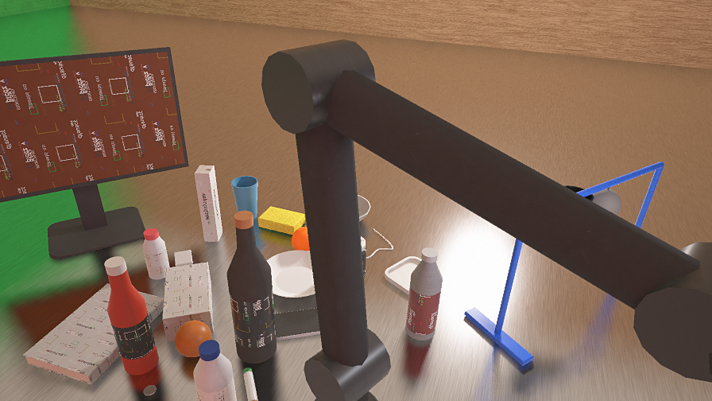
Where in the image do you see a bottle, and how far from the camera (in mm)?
[424,297], 918 mm

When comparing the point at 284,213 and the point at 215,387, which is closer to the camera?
the point at 215,387

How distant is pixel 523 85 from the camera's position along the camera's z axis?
8.324 feet

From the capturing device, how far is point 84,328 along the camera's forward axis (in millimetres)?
944

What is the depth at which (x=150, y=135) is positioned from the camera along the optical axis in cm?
122.1

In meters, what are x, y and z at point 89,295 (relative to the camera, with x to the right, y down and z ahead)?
(-0.578, 0.206, 1.060)

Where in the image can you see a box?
(187, 297)

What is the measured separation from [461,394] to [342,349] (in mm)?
309

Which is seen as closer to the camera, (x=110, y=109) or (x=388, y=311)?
(x=388, y=311)

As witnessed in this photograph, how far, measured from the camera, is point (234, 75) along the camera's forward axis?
255.1cm

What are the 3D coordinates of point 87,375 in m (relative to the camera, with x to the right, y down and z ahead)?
(-0.470, 0.306, 0.855)

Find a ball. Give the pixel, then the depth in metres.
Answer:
(191, 337), 0.886 metres

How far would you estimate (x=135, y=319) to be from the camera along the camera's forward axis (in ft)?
2.712

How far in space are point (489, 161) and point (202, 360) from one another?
0.522 meters

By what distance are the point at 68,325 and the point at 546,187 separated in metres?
0.922

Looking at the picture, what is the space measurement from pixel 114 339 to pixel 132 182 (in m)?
0.705

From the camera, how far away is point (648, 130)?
2.028 m

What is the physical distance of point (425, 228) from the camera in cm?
132.9

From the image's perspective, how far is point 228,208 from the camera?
138.9 centimetres

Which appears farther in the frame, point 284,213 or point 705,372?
point 284,213
